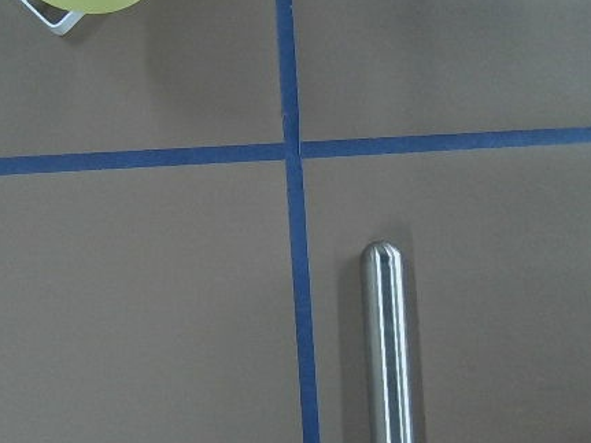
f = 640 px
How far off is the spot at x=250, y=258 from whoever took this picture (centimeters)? The depth is 36.9 cm.
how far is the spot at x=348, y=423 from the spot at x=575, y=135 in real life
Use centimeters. It comes to 22.1 cm.
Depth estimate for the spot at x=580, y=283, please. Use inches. 15.6 in, roughly.
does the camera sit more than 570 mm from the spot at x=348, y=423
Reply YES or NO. NO
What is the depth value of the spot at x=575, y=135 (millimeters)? Close to 399 mm.
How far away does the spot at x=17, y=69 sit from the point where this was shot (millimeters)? About 355 mm.
